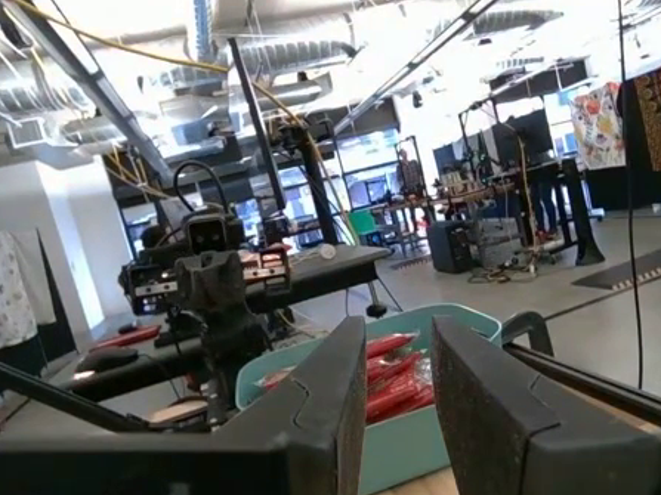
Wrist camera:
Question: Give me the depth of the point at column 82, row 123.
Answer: 435.7 cm

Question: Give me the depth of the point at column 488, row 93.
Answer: 489.9 cm

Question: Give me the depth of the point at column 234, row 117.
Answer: 483.4 cm

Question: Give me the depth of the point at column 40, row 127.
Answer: 417.4 cm

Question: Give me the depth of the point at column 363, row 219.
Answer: 504.6 cm

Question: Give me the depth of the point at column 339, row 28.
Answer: 409.6 cm

